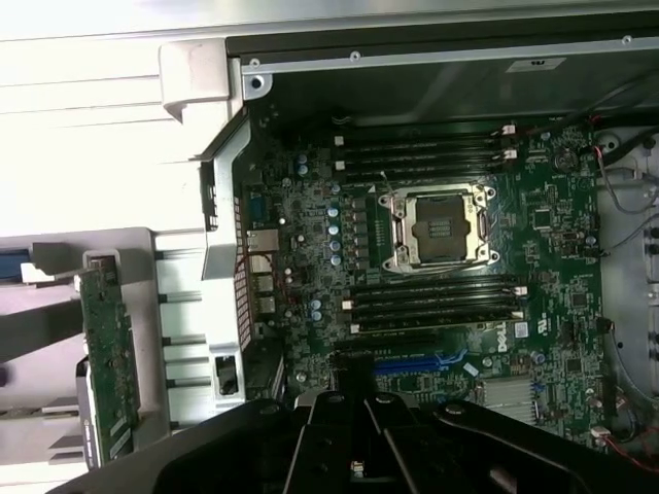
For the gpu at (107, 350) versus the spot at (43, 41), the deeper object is the spot at (43, 41).
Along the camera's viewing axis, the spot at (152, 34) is 36cm out.
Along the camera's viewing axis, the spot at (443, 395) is 36cm out.
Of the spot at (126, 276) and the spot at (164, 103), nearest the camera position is the spot at (164, 103).
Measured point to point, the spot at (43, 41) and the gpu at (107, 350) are 28cm apart.
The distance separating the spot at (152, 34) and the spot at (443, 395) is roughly 41cm.
